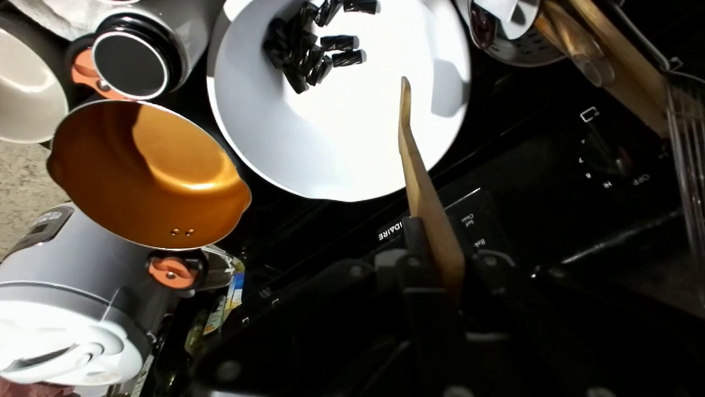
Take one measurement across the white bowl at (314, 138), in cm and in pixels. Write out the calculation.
Physical span: about 26.9 cm
Opposite edges: (210, 100), (467, 100)
Span in pixels = 467 - 210 = 257 px
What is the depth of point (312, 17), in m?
0.48
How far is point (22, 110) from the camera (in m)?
0.52
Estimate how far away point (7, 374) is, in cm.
64.0
